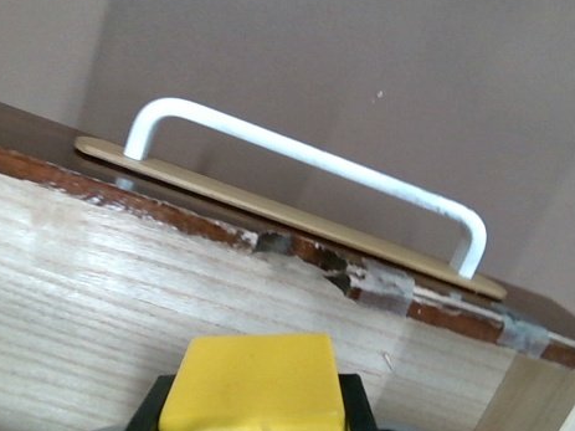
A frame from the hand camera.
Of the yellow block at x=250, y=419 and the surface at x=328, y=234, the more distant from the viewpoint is the surface at x=328, y=234.
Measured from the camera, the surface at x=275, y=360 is 0.155 m away.
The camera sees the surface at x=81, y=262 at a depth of 0.238 m.
